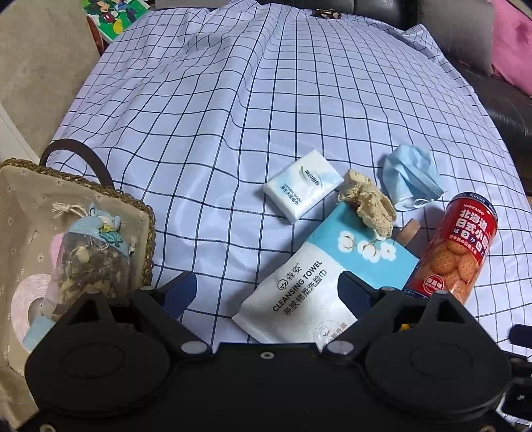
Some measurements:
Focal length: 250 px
The white tissue pack located at (311, 177) less wide than 0.06 metres? Write 1 for yes and 0 for no. 1
